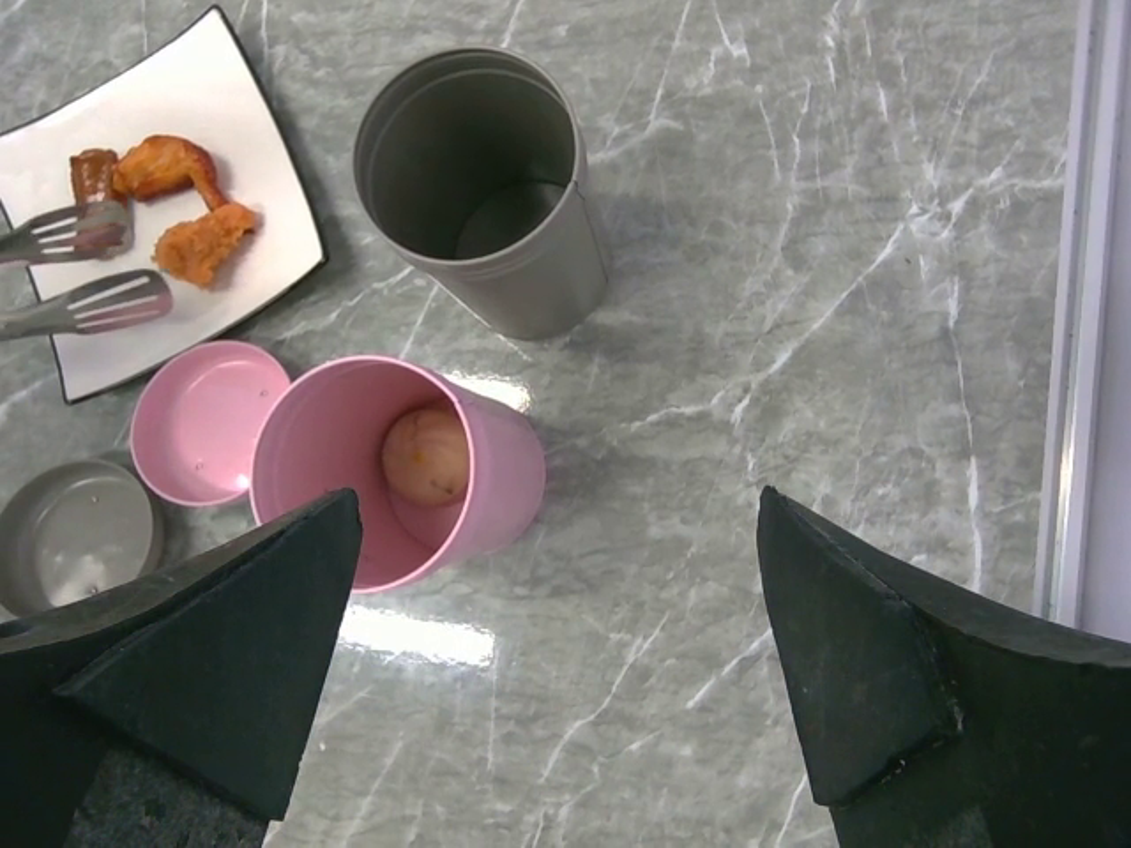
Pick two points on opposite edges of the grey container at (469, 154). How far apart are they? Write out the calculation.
Actual span ≈ 15.7 cm
Edges: (450, 52), (500, 332)
Apparent span = sqrt((500 - 450)^2 + (332 - 52)^2) = 284 px
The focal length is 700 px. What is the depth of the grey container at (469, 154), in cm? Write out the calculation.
Depth = focal length * actual span / apparent span = 700 * 15.7 / 284 = 38.7 cm
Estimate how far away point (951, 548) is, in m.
0.410
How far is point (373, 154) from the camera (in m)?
0.327
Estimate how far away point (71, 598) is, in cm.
47.1
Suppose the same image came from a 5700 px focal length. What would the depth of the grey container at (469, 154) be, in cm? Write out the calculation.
Depth = focal length * actual span / apparent span = 5700 * 15.7 / 284 = 315.1 cm
